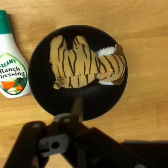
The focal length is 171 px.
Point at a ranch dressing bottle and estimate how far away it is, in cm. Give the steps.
Pixel: (9, 67)
Endpoints: (1, 10), (14, 97)
Size in pixels = √((14 - 1)² + (97 - 10)²) = 88 px
True size ≈ 14.6 cm
Distance = focal length · true size / size in pixels = 171 · 14.6 / 88 = 28.4 cm
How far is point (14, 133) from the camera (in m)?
0.369
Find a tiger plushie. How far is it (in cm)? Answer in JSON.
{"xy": [76, 63], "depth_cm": 26.0}
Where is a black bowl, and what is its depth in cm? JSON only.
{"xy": [95, 107], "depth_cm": 34.9}
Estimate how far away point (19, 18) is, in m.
0.310
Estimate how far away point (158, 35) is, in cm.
36.7
